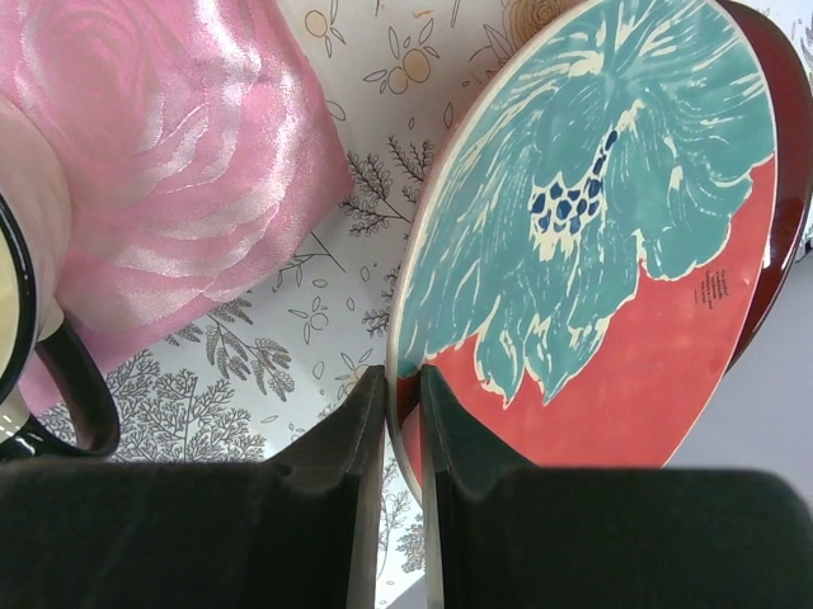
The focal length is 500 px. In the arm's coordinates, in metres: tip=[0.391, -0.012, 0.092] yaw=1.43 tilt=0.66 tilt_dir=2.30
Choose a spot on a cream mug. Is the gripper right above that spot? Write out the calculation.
Cream mug: at (34, 202)
Where the gripper would land: (322, 292)
Error right in the image ≈ -0.084 m
Error up in the image ≈ 0.055 m
Image right, in the arm's axes = (cos(yaw), sin(yaw)) = (cos(1.43), sin(1.43)) = (0.140, 0.990)
Image up, in the arm's axes = (-sin(yaw), cos(yaw)) = (-0.990, 0.140)
Move = error right * image right + error up * image up = -0.084 * (0.140, 0.990) + 0.055 * (-0.990, 0.140) = (-0.066, -0.075) m
Target = tip + move = (0.391, -0.012) + (-0.066, -0.075) = (0.325, -0.087) m
Length of the move = sqrt((-0.066)^2 + (-0.075)^2) = 0.100 m
Lined up (within 0.02 m)? 0.100 >= 0.02, so no
